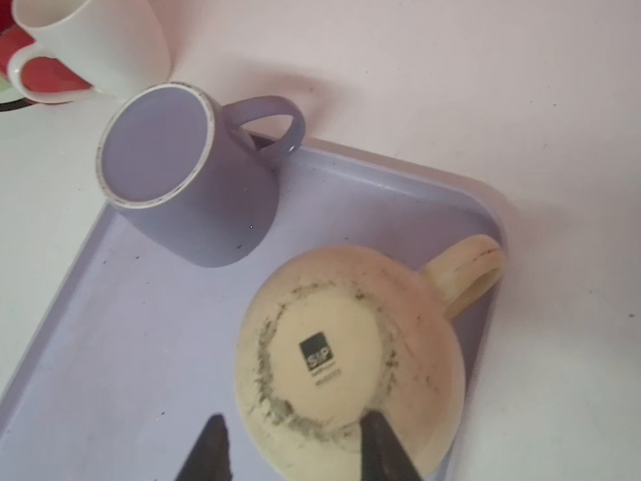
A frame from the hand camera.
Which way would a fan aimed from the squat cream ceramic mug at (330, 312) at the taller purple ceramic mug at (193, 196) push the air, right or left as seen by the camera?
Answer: left
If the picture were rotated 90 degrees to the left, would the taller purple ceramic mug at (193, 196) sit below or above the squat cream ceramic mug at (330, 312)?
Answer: below
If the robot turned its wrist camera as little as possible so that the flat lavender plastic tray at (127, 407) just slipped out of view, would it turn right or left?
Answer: right
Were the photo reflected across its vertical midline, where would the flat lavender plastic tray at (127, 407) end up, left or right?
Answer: right
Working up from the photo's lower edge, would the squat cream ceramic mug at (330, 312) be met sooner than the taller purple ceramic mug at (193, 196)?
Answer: yes
